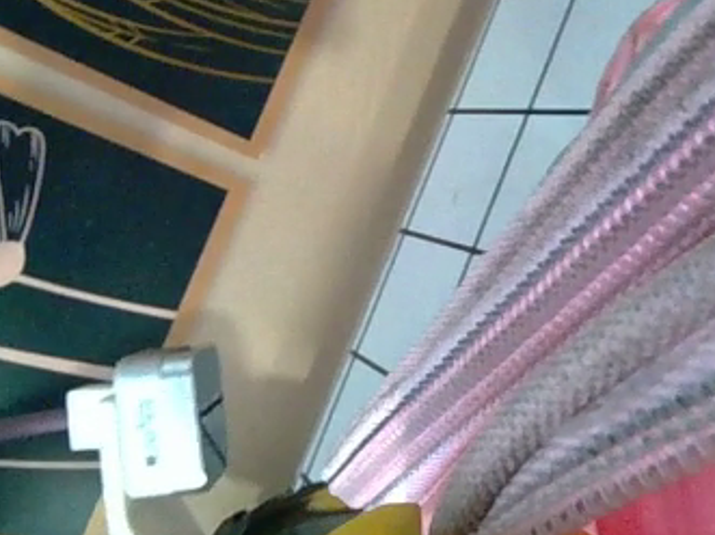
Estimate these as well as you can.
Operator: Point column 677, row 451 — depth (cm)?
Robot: 6.1
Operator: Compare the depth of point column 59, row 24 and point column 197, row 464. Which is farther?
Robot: point column 59, row 24
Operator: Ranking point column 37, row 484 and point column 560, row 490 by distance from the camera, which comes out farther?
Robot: point column 37, row 484
